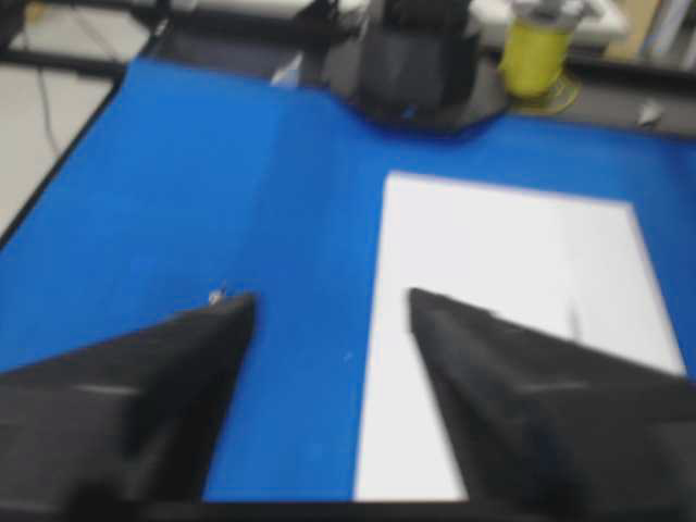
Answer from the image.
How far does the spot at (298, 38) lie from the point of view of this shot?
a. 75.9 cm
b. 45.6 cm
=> a
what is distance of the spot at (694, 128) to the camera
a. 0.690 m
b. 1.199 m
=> a
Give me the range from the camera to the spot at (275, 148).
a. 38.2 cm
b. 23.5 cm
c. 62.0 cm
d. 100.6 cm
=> c
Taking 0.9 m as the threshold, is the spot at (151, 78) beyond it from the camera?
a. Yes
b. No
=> b
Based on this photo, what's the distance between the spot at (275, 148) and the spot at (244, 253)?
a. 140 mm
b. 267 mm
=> a
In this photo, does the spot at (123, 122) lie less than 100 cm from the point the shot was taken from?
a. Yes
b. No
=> a
